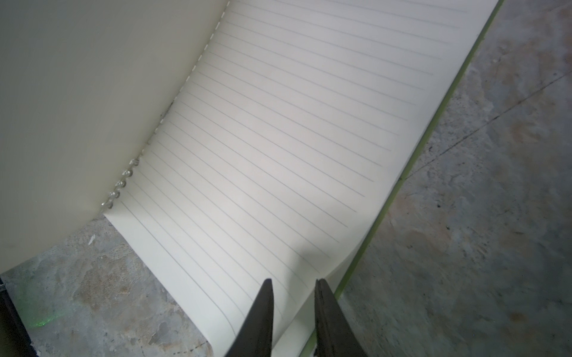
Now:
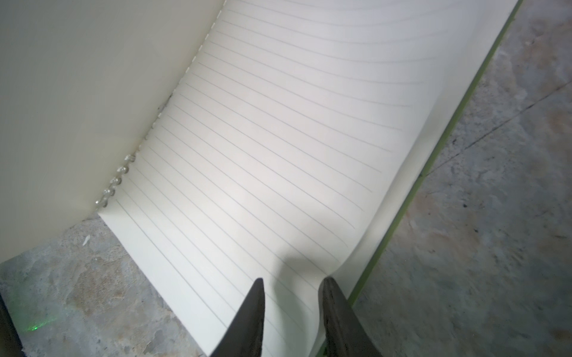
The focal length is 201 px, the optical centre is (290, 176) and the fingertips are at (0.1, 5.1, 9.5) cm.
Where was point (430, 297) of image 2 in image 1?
[407, 287]
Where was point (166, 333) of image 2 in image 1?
[170, 325]
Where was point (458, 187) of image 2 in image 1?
[433, 190]
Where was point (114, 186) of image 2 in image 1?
[118, 188]
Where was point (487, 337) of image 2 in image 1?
[456, 320]
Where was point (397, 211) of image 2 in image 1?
[379, 211]
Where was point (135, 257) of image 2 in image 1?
[140, 254]
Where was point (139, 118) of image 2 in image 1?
[143, 125]
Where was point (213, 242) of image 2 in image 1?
[213, 240]
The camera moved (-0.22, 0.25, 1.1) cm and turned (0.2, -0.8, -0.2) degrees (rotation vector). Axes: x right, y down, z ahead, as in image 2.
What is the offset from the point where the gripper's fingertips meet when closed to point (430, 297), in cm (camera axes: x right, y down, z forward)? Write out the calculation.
In image 1: (407, 287)
Lens distortion: small
Without the rotation = (407, 287) rotated by (-0.2, 0.8, 0.2) degrees = (411, 289)
Parallax in x = 411 − 430 = -19 px
Pixels from centre = 411 − 290 = 121 px
Depth = (focal length × move right − pixels from centre × move ahead) / parallax = (201 × (-0.22) − 121 × 1.1) / (-19) = (-44.22 − 133.1) / (-19) = -177.32 / (-19) = 9.3 cm
Right of the camera ≈ 6.4 cm
Down from the camera ≈ 5.3 cm
From the fingertips = (right, down, depth) − fingertips = (6.4, 5.3, 9.3) − (0.1, 5.1, 9.5) = (6.3, 0.2, -0.2) cm
Between the fingers? no
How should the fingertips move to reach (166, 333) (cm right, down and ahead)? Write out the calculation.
In image 1: (170, 325)
Lens distortion: small
Without the rotation = (170, 325) rotated by (-0.2, 0.8, 0.2) degrees = (173, 324)
Parallax in y = 324 − 333 = -9 px, too small to triangulate
Depth by eye ≈ 12.8 cm
Right of the camera ≈ -7.9 cm
Down from the camera ≈ 9.4 cm
From the fingertips = (right, down, depth) − fingertips = (-7.9, 9.4, 12.8) − (0.1, 5.1, 9.5) = (-8.0, 4.3, 3.3) cm
Between the fingers? no
